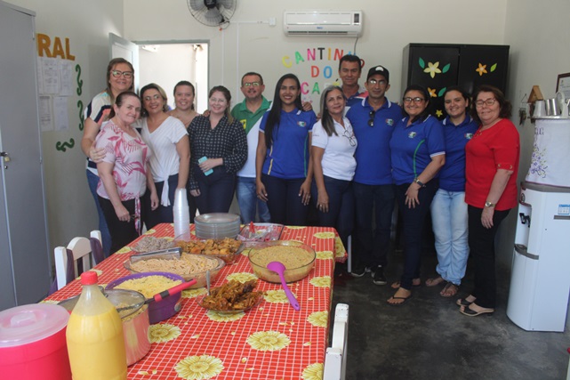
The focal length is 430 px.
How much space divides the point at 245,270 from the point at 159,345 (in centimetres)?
53

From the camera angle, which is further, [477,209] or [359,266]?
[359,266]

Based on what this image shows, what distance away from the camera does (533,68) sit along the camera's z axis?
3350 millimetres

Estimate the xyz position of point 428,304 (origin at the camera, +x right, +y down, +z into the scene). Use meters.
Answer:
(0.96, 0.77, 2.87)

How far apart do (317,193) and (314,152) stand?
11.7 inches

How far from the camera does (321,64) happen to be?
4.16 meters

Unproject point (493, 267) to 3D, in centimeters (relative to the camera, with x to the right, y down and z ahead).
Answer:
(129, 48, 264)

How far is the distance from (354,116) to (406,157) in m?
0.49

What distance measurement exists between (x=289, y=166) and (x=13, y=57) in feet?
5.82

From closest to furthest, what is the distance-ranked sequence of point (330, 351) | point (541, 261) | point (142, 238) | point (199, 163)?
point (330, 351)
point (142, 238)
point (541, 261)
point (199, 163)

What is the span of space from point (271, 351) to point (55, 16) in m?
3.21

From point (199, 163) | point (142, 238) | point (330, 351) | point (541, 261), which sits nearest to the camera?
point (330, 351)

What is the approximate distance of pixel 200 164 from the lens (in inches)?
116

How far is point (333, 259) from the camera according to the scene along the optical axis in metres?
1.71

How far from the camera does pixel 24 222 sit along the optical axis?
8.44 ft

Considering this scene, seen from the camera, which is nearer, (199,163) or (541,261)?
(541,261)

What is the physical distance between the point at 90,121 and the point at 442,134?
2212 mm

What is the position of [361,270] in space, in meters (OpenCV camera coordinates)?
(0.60, 0.64, 3.35)

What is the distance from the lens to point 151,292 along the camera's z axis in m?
1.17

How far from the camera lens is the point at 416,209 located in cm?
277

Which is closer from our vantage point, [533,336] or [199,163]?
[533,336]

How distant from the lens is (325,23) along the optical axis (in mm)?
4020

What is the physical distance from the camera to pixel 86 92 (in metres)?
3.63
